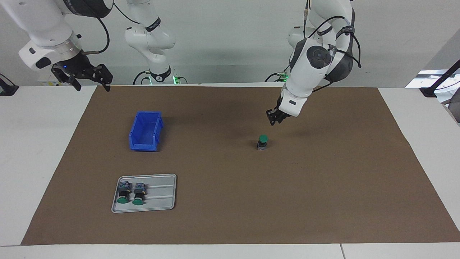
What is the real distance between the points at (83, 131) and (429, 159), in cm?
160.2
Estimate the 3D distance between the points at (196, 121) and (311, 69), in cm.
64.6
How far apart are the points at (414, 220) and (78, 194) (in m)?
1.31
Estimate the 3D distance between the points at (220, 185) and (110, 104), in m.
0.72
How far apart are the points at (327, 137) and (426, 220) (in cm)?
46.9
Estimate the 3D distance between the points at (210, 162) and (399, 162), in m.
0.85
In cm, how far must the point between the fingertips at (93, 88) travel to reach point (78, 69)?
13.2
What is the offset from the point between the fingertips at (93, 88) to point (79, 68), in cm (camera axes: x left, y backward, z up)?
-3.9, 12.4, 3.1
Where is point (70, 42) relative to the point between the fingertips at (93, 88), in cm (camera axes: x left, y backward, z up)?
-5.6, 18.1, 7.6
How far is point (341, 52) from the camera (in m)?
0.66
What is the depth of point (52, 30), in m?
0.49
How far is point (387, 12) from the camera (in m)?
1.57
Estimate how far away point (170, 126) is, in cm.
107.3
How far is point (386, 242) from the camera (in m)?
0.80
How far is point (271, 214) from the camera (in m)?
0.84
